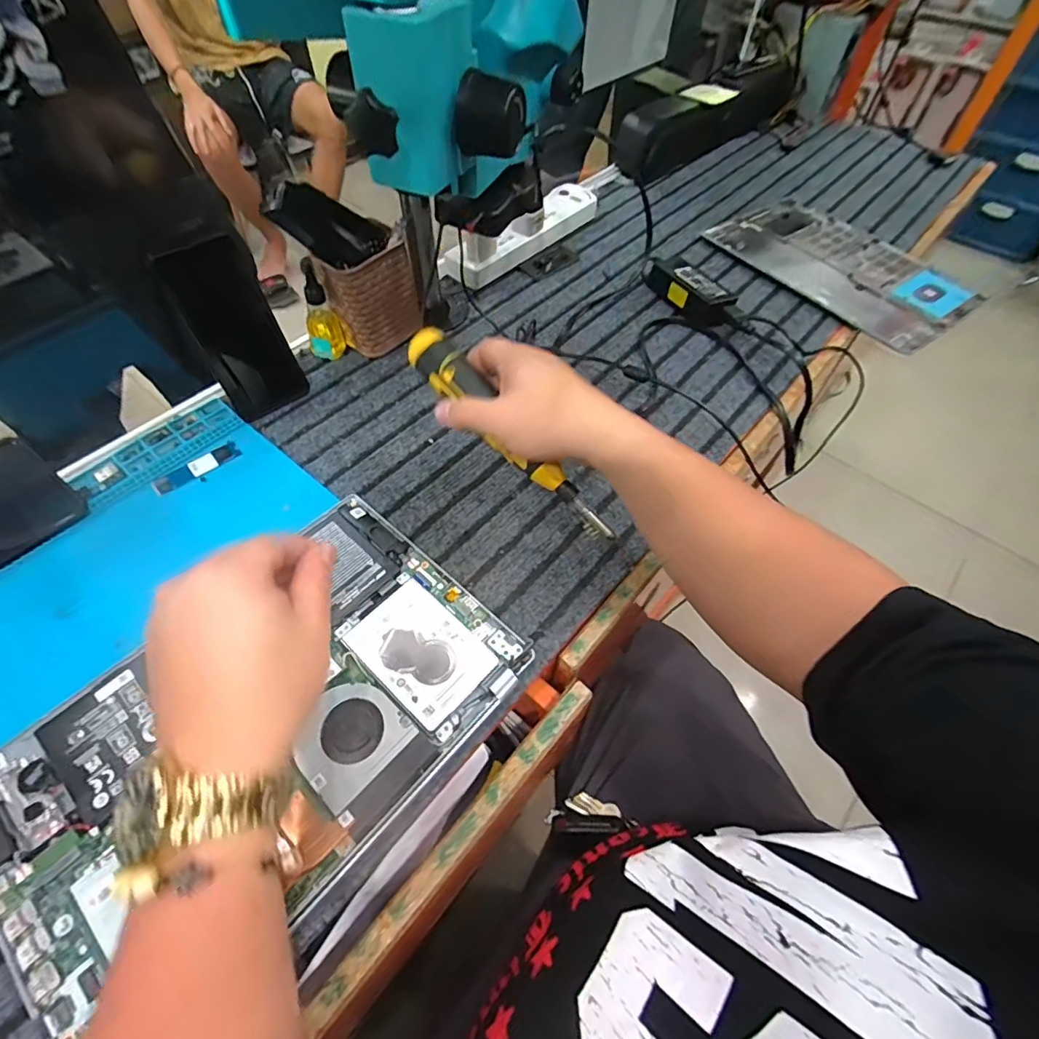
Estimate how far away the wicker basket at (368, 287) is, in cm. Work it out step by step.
Edge pixels: (395, 229), (369, 358)
Real size ≈ 14.2 cm
Apparent size = √((395 − 369)² + (358 − 229)²) = 132 px
Focal length ≈ 520 px
Distance from the camera = focal length × real size / apparent size = 520 × 14.2 / 132 = 55.9 cm
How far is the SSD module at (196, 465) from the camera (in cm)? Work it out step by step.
Edge pixels: (154, 490), (239, 449)
Real size ≈ 8.9 cm
Apparent size = √((239 − 154)² + (490 − 449)²) = 94 px
Distance from the camera = focal length × real size / apparent size = 520 × 8.9 / 94 = 49.2 cm
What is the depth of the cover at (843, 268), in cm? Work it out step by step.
Edge pixels: (703, 234), (983, 299)
Real size ≈ 38.1 cm
Apparent size = √((983 − 703)² + (299 − 234)²) = 287 px
Distance from the camera = focal length × real size / apparent size = 520 × 38.1 / 287 = 69.0 cm
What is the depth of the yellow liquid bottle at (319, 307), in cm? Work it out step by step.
Edge pixels: (306, 257), (331, 362)
Real size ≈ 11.4 cm
Apparent size = √((331 − 306)² + (362 − 257)²) = 108 px
Distance from the camera = focal length × real size / apparent size = 520 × 11.4 / 108 = 54.9 cm
